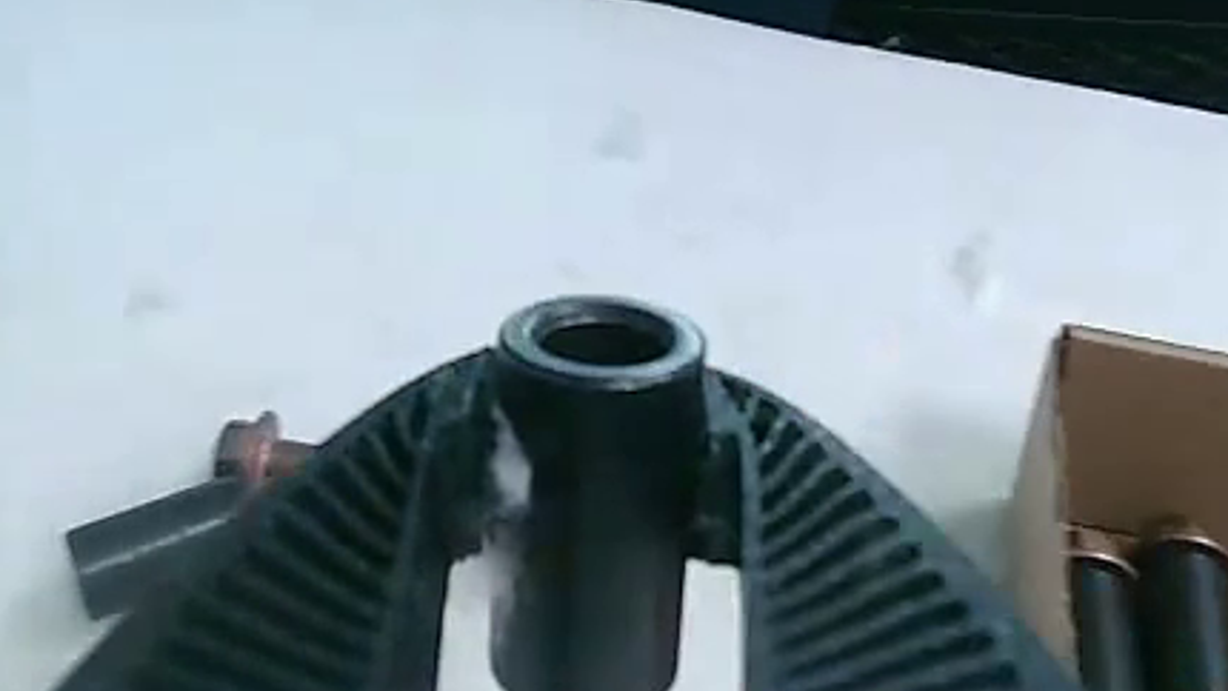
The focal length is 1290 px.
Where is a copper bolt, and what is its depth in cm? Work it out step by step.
Pixel: (255, 452)
Edge pixels: (214, 461), (294, 440)
Size in pixels = sqrt((294 - 214)**2 + (461 - 440)**2) = 83 px
Real size ~ 1.7 cm
Depth = focal length * real size / size in pixels = 1290 * 1.7 / 83 = 26.4 cm
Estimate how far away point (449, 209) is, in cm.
36.3
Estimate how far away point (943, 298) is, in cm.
34.3
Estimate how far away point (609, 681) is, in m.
0.120
